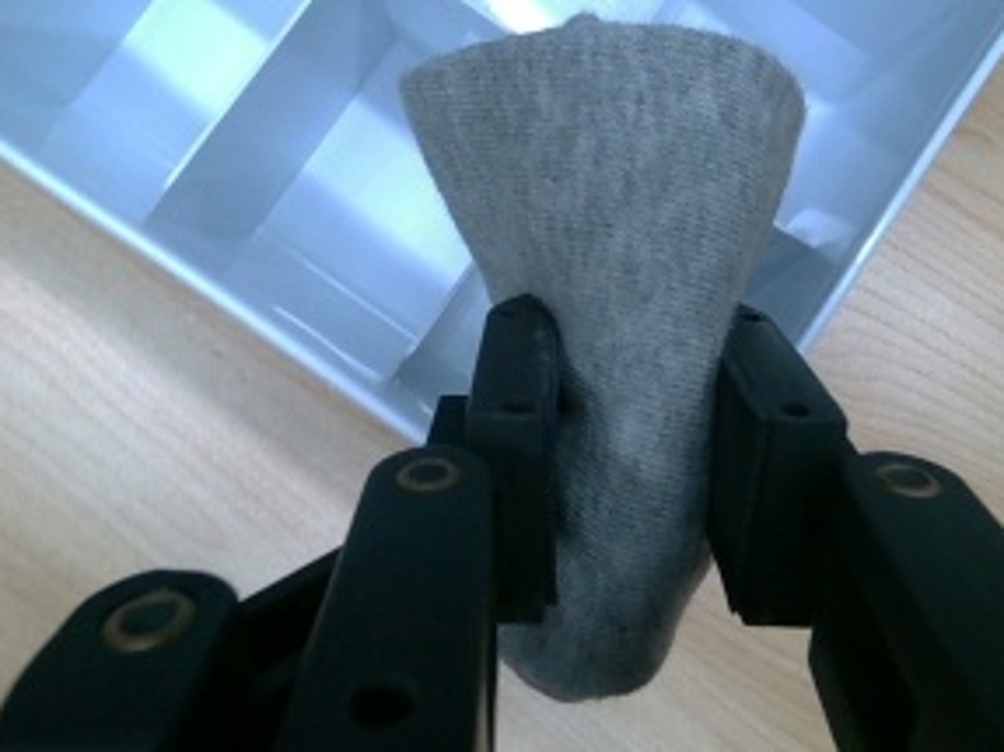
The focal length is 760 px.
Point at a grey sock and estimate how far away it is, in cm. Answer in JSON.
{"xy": [606, 131], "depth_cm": 7.6}
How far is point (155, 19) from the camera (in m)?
0.21
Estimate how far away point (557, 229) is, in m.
0.08
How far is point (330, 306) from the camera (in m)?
0.20
